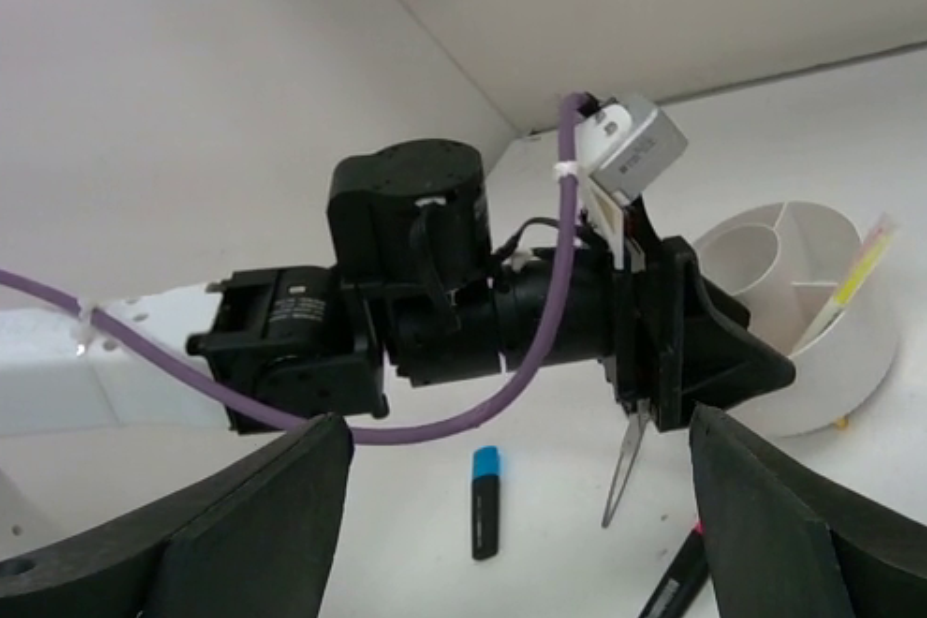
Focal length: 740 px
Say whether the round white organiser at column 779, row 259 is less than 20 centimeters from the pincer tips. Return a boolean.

false

